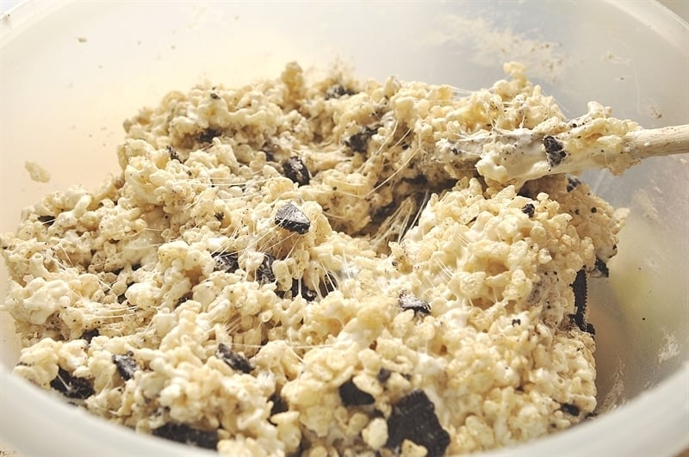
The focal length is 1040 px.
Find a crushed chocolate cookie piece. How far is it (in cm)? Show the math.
Position in the image: (188, 435)
Endpoints: (154, 429), (217, 441)
Size in the image = √((217 - 154)² + (441 - 429)²) = 64 px
True size ≈ 2.3 cm
Distance = focal length × true size / size in the image = 1040 × 2.3 / 64 = 37.4 cm
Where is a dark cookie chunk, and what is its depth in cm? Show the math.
Position in the image: (580, 302)
Endpoints: (579, 270), (582, 330)
Size in the image = √((582 - 579)² + (330 - 270)²) = 60 px
True size ≈ 2.6 cm
Distance = focal length × true size / size in the image = 1040 × 2.6 / 60 = 45.1 cm
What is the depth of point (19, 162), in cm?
51.8
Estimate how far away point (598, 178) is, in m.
0.545
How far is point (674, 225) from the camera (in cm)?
50.1
